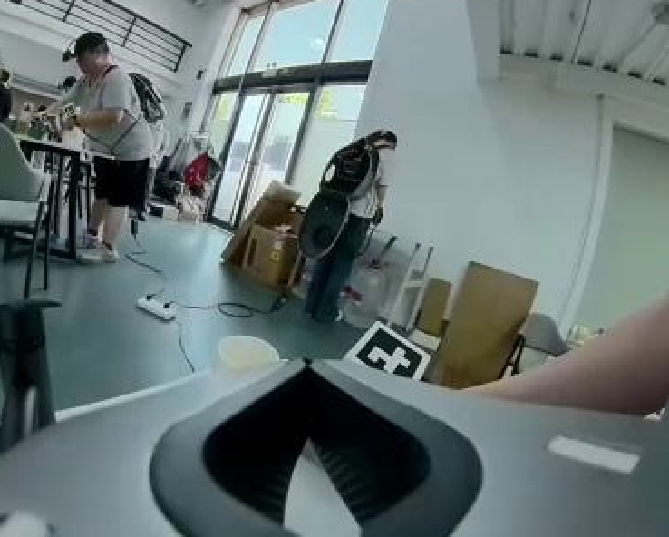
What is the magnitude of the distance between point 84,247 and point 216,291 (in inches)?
44.59

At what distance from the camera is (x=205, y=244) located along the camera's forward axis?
307.7 centimetres

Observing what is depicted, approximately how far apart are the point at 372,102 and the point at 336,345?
249.9cm

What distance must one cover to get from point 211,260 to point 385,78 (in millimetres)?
2695

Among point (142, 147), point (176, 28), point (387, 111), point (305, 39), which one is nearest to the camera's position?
point (142, 147)

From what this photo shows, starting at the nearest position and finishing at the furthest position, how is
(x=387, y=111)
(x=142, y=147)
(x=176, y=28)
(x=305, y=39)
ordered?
(x=142, y=147) < (x=387, y=111) < (x=305, y=39) < (x=176, y=28)

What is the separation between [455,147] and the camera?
2.316 metres

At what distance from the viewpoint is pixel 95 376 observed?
76.9 cm

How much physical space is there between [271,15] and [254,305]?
17.043 feet

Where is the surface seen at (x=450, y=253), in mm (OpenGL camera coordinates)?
(1056, 123, -2427)

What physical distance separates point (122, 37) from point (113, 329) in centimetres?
595.1

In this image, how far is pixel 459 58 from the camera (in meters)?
2.164

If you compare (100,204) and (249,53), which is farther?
(249,53)

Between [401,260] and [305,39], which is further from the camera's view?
[305,39]

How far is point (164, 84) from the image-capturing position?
13.958ft

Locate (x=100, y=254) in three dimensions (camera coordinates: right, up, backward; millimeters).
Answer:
(-1667, 45, -1569)

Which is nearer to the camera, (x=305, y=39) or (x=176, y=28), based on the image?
(x=305, y=39)

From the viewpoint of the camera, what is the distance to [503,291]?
2166 millimetres

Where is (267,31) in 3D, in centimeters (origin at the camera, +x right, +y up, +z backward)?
(-113.8, 424.5, -373.7)

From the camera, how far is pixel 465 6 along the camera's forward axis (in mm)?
2022

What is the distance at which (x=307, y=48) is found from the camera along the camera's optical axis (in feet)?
11.011

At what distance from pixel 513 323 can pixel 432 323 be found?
0.697 m

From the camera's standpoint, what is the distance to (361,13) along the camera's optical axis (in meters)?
2.914
